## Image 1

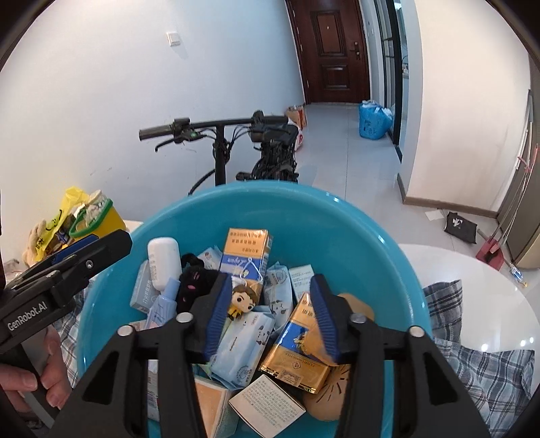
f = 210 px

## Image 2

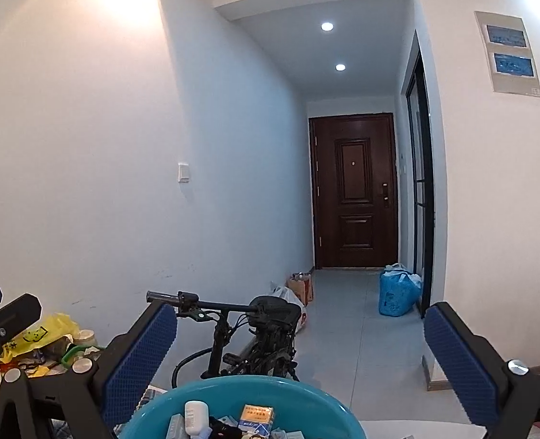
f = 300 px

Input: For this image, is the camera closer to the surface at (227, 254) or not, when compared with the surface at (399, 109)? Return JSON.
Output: {"value": true}
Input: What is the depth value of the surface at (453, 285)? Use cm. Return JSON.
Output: {"value_cm": 124.1}
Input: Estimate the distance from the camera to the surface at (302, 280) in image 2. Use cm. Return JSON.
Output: {"value_cm": 289.9}
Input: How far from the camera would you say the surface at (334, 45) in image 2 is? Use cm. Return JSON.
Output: {"value_cm": 225.9}
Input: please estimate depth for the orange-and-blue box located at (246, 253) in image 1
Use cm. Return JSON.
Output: {"value_cm": 23.3}
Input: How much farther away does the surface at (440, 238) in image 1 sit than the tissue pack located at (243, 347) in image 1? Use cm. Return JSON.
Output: {"value_cm": 83.9}
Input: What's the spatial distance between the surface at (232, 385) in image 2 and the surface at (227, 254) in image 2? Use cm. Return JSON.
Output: {"value_cm": 139.2}
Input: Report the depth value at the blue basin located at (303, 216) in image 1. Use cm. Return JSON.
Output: {"value_cm": 22.3}
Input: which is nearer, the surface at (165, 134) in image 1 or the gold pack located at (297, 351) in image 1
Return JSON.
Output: {"value": "gold pack located at (297, 351) in image 1"}
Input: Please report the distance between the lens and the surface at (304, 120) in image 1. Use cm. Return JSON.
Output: {"value_cm": 247.4}
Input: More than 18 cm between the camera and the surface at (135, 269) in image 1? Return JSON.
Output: {"value": true}
